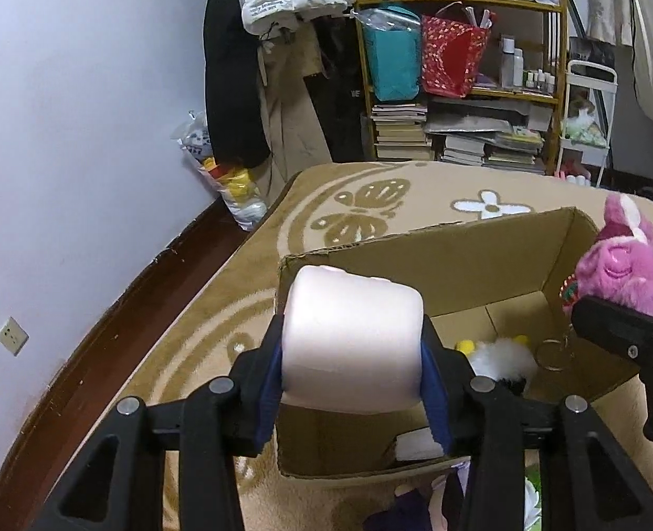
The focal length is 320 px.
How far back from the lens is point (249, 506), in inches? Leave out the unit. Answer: 7.8
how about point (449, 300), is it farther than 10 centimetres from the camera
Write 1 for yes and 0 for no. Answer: 1
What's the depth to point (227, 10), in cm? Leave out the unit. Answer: 71.1
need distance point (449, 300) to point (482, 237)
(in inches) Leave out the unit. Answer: 2.9
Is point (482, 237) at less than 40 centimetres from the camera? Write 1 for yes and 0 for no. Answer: 1
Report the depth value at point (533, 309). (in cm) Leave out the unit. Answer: 27.3
